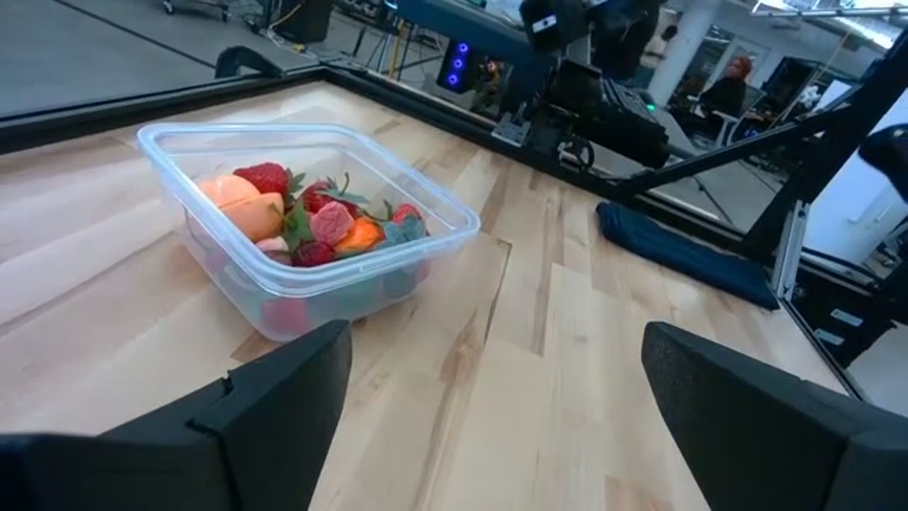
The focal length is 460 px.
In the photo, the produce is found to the left of the gripper.
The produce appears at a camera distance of 12.3 inches.
